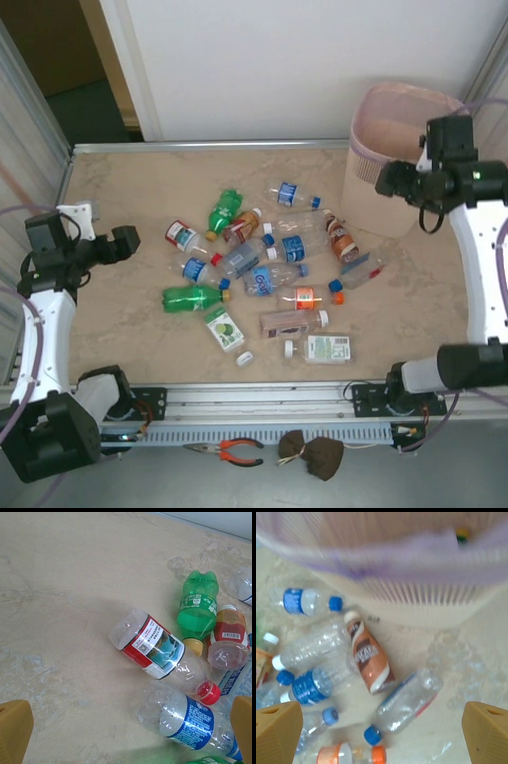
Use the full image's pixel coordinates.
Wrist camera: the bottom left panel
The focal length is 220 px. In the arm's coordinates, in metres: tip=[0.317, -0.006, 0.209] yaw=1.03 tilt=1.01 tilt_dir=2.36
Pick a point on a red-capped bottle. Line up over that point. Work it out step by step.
Red-capped bottle: at (158, 648)
Where the gripper would land: (67, 733)
Gap right in the image: about 0.089 m
Gap up in the image: about 0.095 m
Image right, in the arm's axes = (cos(yaw), sin(yaw)) = (cos(1.03), sin(1.03)) = (0.515, 0.857)
Image up, in the arm's axes = (-sin(yaw), cos(yaw)) = (-0.857, 0.515)
Move = gap right * image right + gap up * image up = 0.089 * (0.515, 0.857) + 0.095 * (-0.857, 0.515) = (-0.036, 0.125) m
Target = tip + move = (0.317, -0.006) + (-0.036, 0.125) = (0.281, 0.119) m
Length of the move = sqrt((-0.036)^2 + 0.125^2) = 0.130 m
Lined up to begin with (within 0.02 m)? 0.130 >= 0.02, so no
